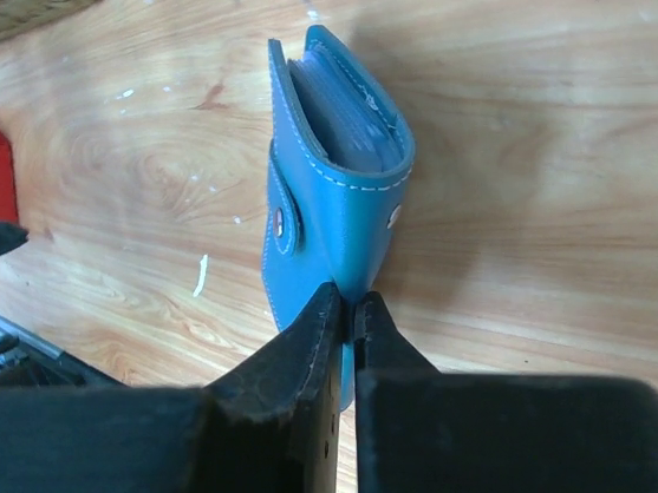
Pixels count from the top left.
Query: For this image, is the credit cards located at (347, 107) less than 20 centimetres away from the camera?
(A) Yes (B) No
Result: (A) Yes
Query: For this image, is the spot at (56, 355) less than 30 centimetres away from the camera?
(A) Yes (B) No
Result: (B) No
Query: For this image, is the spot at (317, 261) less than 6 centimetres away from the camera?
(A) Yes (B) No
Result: (B) No
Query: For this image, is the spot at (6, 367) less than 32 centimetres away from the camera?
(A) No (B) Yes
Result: (A) No
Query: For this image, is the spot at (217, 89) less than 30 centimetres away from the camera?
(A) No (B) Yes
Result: (B) Yes
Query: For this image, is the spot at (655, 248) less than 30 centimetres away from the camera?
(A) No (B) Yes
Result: (B) Yes
